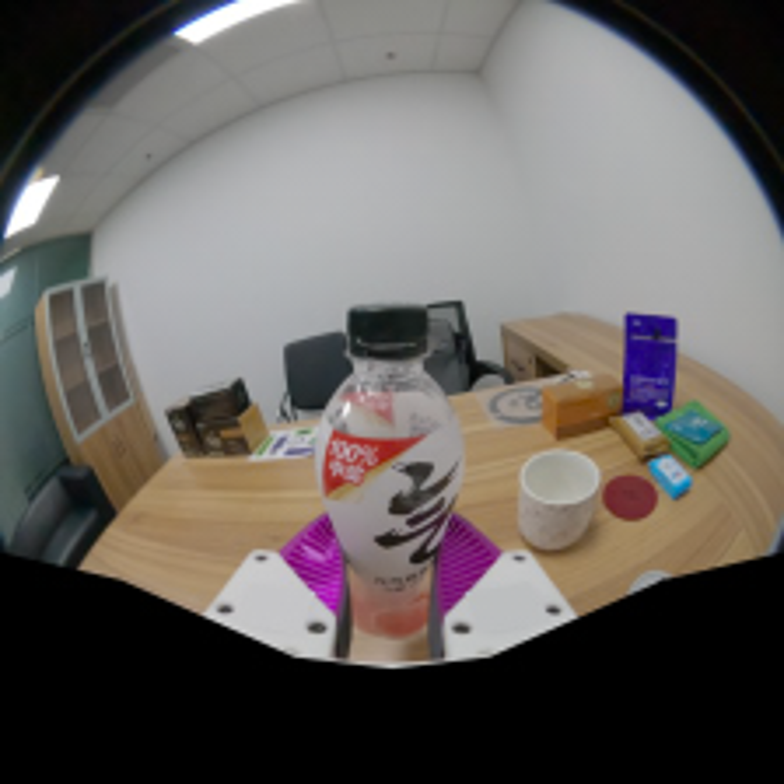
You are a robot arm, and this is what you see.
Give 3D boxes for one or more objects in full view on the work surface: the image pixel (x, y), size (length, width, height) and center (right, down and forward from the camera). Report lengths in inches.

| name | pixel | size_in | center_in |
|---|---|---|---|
| white ceramic cup | [558, 491] | [3.8, 3.5, 3.5] | [7.2, 5.0, 11.3] |

